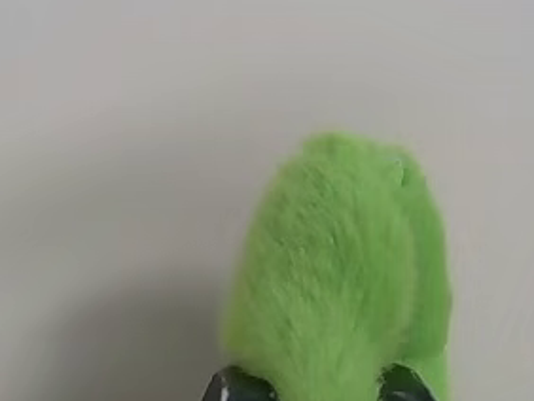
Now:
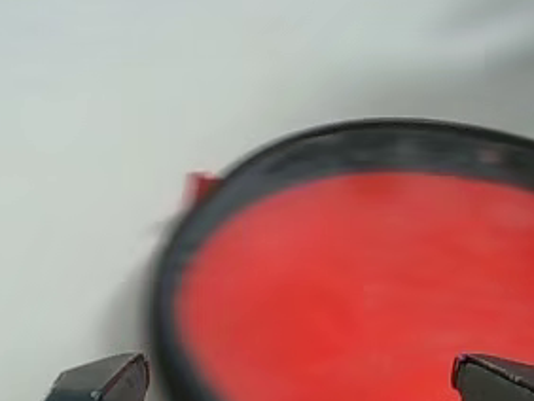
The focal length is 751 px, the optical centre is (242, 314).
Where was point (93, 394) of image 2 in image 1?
on the gripper
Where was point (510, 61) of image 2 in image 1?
out of view
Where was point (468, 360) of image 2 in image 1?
on the gripper
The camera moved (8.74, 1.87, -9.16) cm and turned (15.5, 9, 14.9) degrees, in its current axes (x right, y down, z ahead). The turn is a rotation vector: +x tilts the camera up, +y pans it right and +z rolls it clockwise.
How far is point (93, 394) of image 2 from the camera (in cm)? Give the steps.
Match in image 1: it moves with the camera, so can't triangulate
Estimated depth ≈ 7.8 cm
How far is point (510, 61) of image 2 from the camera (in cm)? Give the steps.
Match in image 1: out of view, so can't triangulate
Estimated depth ≈ 36.4 cm
